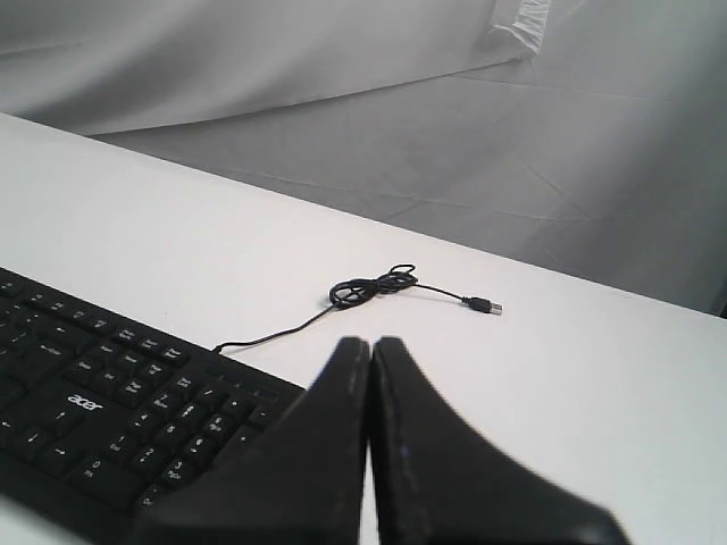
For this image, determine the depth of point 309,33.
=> 1.021 m
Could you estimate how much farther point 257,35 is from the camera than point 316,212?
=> 0.359 m
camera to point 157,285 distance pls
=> 0.490 m
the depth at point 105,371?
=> 0.354 m
